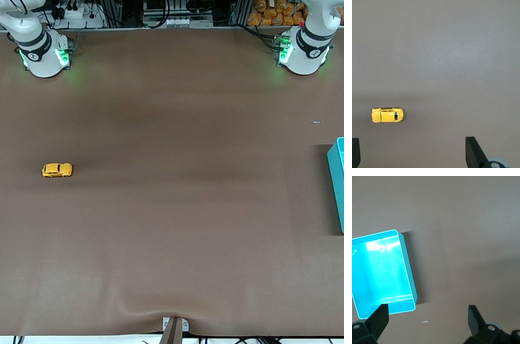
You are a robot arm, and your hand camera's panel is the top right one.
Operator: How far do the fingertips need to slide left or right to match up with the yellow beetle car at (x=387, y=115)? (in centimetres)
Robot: 10.5 cm left
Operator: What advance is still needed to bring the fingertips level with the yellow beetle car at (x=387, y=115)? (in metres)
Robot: 0.406 m
